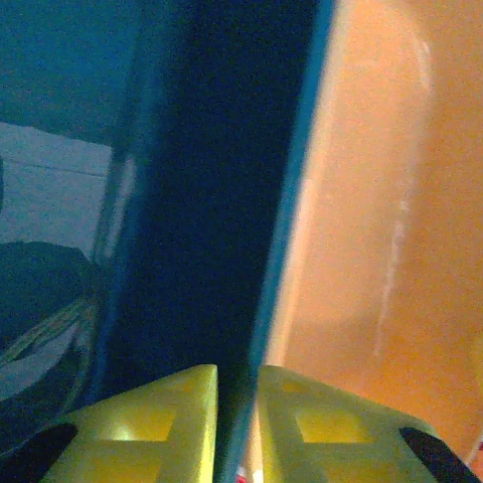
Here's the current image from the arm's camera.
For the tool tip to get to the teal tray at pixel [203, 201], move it 1.0 cm left, 3.2 cm up and 3.8 cm forward.
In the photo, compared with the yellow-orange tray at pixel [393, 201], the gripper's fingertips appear lower.
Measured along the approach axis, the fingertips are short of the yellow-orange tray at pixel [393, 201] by 14.8 cm.
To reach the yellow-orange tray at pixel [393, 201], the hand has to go right.
